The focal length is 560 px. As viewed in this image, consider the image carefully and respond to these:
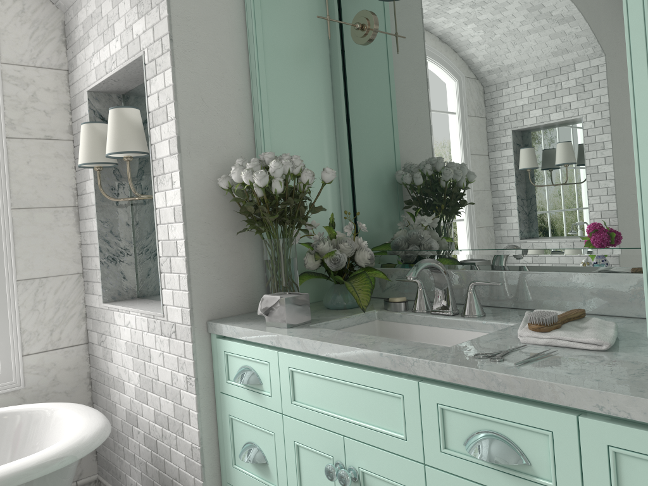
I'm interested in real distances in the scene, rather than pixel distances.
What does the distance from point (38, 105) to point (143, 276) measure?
1.07 metres

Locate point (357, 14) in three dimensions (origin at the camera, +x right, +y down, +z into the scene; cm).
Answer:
(15, -91, 248)

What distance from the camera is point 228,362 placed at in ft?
6.97

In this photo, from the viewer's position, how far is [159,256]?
2.34 m

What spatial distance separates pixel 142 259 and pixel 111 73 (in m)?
0.94

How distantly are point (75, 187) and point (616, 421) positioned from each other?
9.27 feet

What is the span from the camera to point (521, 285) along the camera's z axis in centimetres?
196

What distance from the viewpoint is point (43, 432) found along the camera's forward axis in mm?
2474

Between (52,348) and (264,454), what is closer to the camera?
(264,454)

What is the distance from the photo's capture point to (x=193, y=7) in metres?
2.24

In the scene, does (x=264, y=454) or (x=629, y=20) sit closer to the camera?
(x=629, y=20)

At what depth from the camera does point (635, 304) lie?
5.52ft

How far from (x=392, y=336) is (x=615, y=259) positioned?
2.70 feet

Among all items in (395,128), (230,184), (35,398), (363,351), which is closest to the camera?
(363,351)

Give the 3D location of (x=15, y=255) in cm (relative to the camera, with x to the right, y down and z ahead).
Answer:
(-157, 18, 286)

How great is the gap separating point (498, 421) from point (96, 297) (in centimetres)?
231

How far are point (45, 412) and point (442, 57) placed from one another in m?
2.29

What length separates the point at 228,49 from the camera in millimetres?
2339

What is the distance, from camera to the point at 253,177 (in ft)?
6.61

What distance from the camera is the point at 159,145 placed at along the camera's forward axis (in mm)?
2279

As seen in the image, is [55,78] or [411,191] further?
[55,78]

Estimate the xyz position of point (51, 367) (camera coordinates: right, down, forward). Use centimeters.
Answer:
(-143, 78, 294)

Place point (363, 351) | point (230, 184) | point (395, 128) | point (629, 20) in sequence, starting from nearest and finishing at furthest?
point (629, 20) < point (363, 351) < point (230, 184) < point (395, 128)
